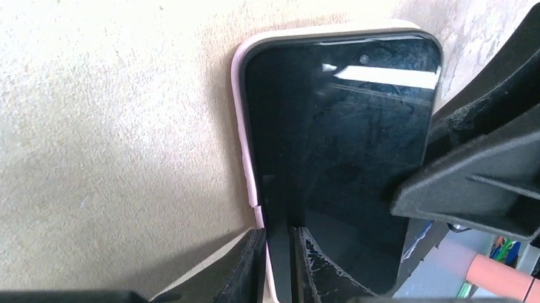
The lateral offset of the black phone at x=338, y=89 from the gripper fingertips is 2.3 centimetres right.
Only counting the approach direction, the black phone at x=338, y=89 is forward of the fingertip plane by 1.8 centimetres.
